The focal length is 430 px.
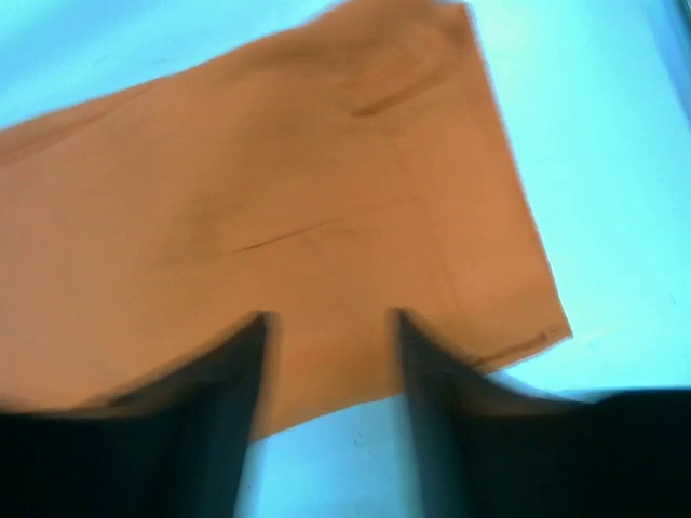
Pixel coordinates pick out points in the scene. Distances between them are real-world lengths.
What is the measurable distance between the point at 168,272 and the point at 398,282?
0.15 m

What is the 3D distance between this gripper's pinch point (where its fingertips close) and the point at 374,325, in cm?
9.8

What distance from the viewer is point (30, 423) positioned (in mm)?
37

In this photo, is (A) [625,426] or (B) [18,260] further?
(B) [18,260]

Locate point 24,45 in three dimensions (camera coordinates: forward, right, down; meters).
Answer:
(0.278, -0.213, -0.142)

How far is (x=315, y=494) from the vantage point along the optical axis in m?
0.28

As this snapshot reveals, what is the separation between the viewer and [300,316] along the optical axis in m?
0.25

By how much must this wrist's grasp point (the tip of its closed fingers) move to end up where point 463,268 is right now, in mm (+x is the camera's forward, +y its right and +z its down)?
(81, 68, -16)

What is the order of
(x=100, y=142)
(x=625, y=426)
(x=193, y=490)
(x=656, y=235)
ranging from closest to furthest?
1. (x=625, y=426)
2. (x=193, y=490)
3. (x=656, y=235)
4. (x=100, y=142)

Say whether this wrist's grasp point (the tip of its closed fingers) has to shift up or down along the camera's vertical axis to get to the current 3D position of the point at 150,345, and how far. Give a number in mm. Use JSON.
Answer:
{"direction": "down", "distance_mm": 37}

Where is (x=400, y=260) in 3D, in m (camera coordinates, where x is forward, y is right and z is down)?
(0.236, 0.029, -0.001)

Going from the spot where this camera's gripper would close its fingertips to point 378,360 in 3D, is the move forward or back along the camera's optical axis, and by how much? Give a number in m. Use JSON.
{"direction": "forward", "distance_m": 0.097}

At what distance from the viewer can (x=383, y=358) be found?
0.24m

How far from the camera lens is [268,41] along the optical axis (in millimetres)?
236

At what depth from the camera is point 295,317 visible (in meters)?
0.26

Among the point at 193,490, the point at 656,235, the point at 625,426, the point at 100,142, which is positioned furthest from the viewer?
the point at 100,142

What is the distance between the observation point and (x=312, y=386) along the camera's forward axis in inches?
10.27

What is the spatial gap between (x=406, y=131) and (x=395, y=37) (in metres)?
0.05

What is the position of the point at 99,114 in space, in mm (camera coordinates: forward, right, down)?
(271, -159, -94)

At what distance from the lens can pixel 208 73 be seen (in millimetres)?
249

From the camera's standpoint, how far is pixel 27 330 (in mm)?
306

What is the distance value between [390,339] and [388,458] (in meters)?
0.08

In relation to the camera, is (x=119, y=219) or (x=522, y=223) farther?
(x=119, y=219)

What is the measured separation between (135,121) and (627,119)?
27.7cm

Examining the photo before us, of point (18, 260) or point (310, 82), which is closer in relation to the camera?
point (310, 82)

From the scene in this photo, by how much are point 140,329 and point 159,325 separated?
15 mm

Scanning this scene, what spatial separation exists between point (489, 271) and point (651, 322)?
0.277 feet
